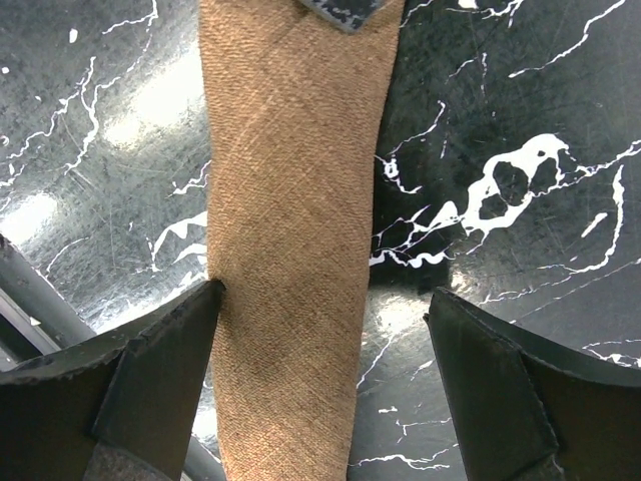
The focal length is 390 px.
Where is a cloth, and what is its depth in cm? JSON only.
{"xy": [296, 87], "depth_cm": 11.4}
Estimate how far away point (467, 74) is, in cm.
13.0
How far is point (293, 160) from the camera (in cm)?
12.0
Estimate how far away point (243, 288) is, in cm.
13.6
